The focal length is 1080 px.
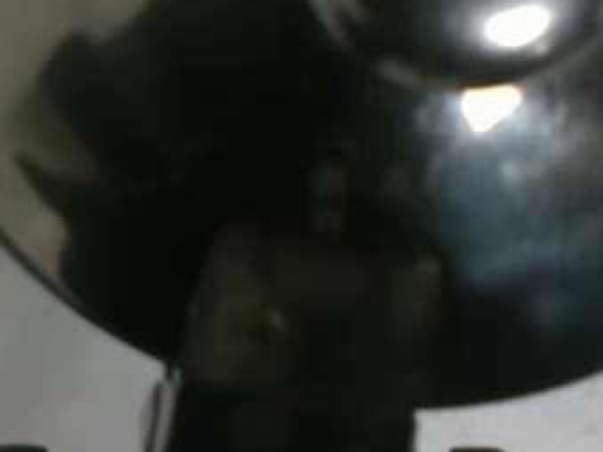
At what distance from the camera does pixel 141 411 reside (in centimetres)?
17.5

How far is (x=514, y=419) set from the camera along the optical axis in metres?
0.179

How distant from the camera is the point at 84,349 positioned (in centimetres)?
17.2

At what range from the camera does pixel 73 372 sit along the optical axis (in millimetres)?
173
